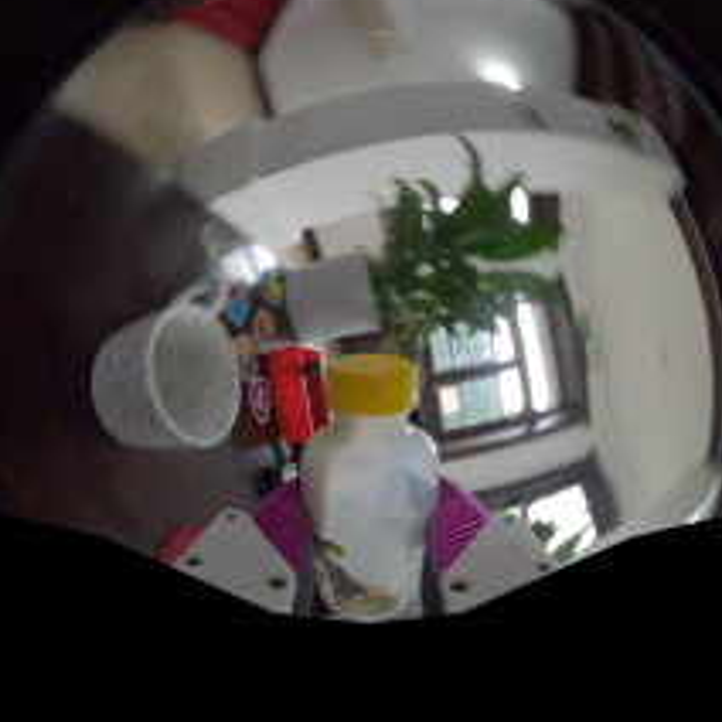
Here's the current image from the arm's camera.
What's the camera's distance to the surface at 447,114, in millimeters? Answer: 828 millimeters.
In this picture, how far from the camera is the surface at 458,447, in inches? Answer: About 128 inches from the camera.
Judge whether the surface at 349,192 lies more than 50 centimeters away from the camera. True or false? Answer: True.
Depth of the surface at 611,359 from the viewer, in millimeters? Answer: 2668 millimeters or so.
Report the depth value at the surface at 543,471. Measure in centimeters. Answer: It's roughly 297 centimeters from the lens.
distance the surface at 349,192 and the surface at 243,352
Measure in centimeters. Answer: About 111 centimeters.
